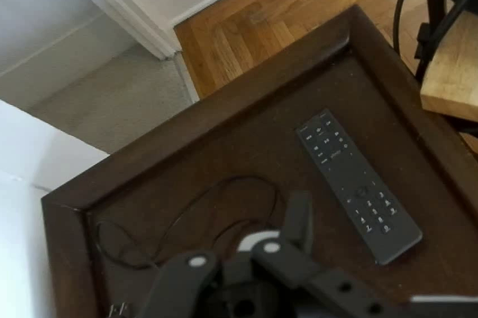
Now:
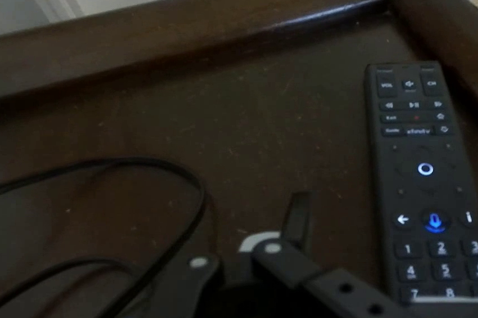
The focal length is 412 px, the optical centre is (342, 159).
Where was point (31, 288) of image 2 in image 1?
[213, 242]
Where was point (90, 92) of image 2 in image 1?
[204, 143]
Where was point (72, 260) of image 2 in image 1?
[224, 229]
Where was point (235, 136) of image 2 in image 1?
[278, 155]
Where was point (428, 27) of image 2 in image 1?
[371, 62]
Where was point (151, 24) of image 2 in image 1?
[223, 101]
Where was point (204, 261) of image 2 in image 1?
on the gripper
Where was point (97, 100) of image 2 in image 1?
[209, 147]
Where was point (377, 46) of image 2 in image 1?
[345, 78]
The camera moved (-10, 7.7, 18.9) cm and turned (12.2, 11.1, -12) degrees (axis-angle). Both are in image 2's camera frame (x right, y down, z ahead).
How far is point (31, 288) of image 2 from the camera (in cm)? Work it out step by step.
Match in image 1: (213, 242)
Lens distortion: small
Corrected for the turn = (213, 242) rotated by (-12.2, -11.1, 12) degrees = (79, 308)
Disparity in x = 79 - 31 = 48 px
Pixels from centre = 79 - 342 = -263 px
Depth = (focal length * move right - pixels from centre * move ahead) / disparity = (412 * (-10) - (-263) * 18.9) / 48 = (-4120 - (-4970.7)) / 48 = 850.7 / 48 = 17.7 cm
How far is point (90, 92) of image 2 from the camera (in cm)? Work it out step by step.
Match in image 1: (204, 143)
Lens distortion: small
Corrected for the turn = (204, 143) rotated by (-12.2, -11.1, 12) degrees = (104, 193)
Disparity in y = 193 - 92 = 101 px
Pixels from centre = 193 - 159 = 34 px
Depth = (focal length * move down - pixels from centre * move ahead) / disparity = (412 * 7.7 - 34 * 18.9) / 101 = (3172.4 - 642.6) / 101 = 2529.8 / 101 = 25.0 cm
